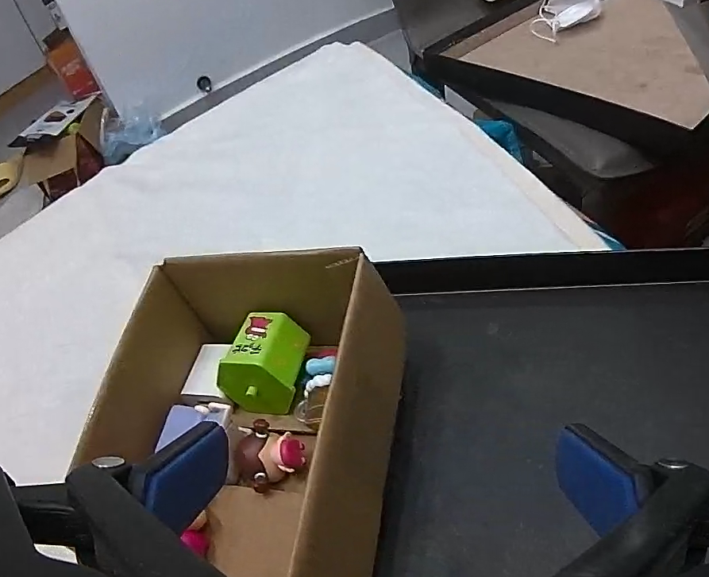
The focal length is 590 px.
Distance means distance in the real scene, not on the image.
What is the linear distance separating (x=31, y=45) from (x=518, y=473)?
2650 mm

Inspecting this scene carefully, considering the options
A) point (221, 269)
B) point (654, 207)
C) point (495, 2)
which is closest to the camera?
point (221, 269)

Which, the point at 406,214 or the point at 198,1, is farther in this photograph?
the point at 198,1

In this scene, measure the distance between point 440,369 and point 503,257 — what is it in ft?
0.27

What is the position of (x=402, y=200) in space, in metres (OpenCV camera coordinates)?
(0.039, -0.073, 0.489)

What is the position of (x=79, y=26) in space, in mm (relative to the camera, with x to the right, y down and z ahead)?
(-710, -662, 1289)

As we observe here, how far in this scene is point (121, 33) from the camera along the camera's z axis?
1.35m

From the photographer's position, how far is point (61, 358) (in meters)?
0.49

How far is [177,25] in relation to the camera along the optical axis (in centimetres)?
140.5

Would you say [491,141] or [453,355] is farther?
[491,141]

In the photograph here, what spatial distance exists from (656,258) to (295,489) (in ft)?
0.87

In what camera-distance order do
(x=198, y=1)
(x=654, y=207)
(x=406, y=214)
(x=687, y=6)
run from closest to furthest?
(x=687, y=6), (x=406, y=214), (x=654, y=207), (x=198, y=1)

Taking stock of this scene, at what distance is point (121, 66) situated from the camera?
55.49 inches

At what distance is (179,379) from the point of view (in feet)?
1.26

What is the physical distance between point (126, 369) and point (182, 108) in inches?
53.09

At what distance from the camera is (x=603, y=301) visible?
364 millimetres

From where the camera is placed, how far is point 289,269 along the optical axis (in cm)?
35.4

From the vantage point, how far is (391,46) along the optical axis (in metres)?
1.61

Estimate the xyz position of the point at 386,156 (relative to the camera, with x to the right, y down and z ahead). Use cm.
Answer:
(2.8, -12.1, 53.3)

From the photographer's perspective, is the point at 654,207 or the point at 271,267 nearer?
the point at 271,267

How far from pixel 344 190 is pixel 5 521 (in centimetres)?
46.8

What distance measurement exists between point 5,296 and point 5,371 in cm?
12.0

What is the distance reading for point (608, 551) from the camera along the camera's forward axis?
0.208 ft
